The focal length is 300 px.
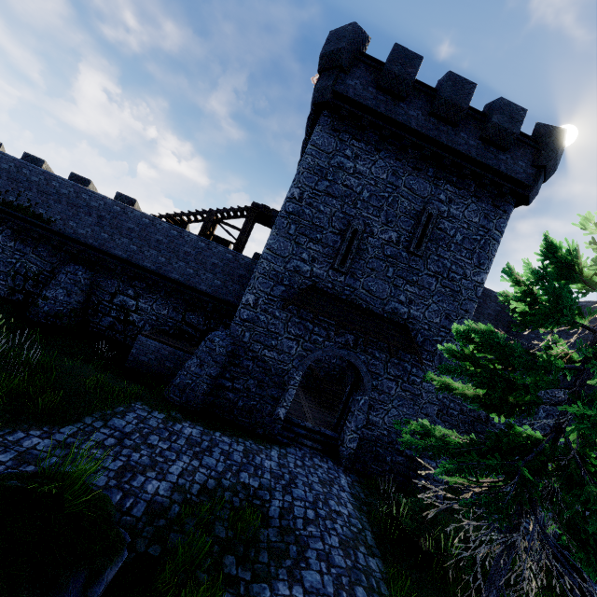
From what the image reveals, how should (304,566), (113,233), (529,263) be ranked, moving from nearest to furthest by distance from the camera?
(529,263) < (304,566) < (113,233)

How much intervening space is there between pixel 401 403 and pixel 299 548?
7.83 meters

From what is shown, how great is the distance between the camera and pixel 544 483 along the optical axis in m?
5.52

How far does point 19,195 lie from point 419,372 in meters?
20.8

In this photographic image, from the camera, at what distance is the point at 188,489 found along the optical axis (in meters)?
7.22

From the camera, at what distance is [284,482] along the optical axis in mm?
9086

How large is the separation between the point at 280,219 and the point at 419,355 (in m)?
8.19

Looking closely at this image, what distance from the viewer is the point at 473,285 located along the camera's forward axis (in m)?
13.5

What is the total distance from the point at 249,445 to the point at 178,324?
26.3ft

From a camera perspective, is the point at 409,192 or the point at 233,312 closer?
the point at 409,192

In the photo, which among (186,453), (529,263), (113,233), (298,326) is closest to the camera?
(529,263)

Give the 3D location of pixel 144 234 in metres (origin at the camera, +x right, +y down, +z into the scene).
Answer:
(-7.84, -3.25, 15.16)

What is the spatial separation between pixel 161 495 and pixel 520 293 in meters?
8.65

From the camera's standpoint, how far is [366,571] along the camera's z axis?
6816mm

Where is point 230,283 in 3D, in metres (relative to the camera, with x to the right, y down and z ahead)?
(-3.52, -0.80, 15.53)

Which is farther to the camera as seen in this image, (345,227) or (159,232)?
(159,232)

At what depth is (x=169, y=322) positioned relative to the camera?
15.7 m

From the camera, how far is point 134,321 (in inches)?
611

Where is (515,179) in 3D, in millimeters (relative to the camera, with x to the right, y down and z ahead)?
(9644, -5289, 13273)

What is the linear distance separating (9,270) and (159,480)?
1492cm

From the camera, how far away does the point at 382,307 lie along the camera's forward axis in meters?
13.1

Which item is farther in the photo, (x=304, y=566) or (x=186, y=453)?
(x=186, y=453)

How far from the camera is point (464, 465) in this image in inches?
185
